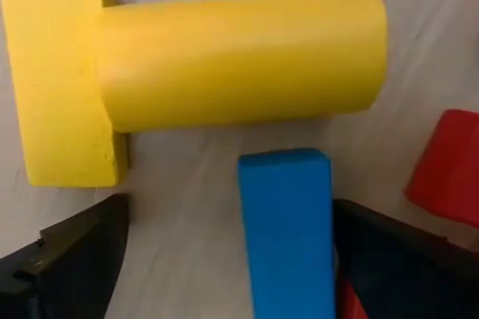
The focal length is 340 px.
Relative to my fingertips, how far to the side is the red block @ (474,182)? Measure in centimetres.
5.8 cm right
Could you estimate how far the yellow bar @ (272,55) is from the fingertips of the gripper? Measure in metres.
around 0.059 m
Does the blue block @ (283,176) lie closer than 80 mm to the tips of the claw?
yes
